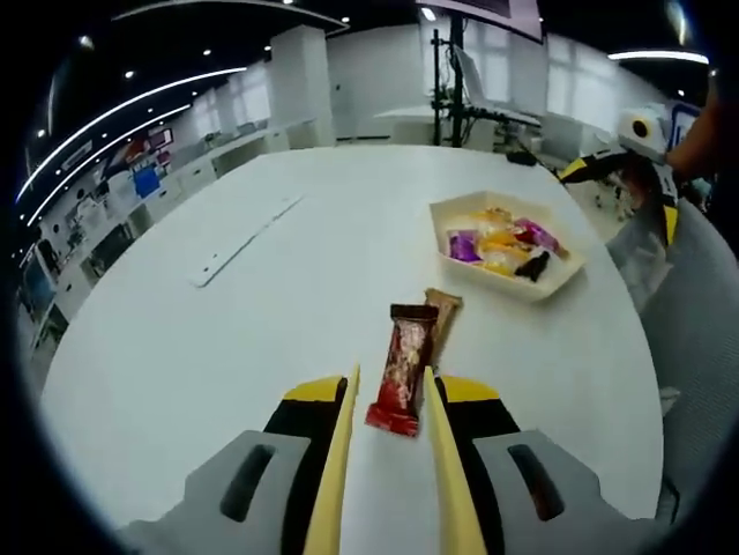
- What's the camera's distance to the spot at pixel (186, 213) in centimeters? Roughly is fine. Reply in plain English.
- The depth is 53 cm.
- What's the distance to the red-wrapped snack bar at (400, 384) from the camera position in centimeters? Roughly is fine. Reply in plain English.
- Close to 16 cm.
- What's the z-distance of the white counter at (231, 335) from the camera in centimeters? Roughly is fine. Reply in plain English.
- Estimated at 21 cm.
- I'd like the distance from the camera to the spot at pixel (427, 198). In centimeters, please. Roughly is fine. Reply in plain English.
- Roughly 41 cm from the viewpoint.
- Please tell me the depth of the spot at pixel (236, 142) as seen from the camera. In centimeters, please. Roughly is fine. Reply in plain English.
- 221 cm or so.
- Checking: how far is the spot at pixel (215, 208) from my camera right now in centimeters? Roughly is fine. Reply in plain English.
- 51 cm.
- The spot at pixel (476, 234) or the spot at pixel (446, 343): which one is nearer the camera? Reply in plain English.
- The spot at pixel (446, 343), I think.
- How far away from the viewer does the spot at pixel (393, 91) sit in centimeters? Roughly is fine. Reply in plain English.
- Depth: 350 cm.
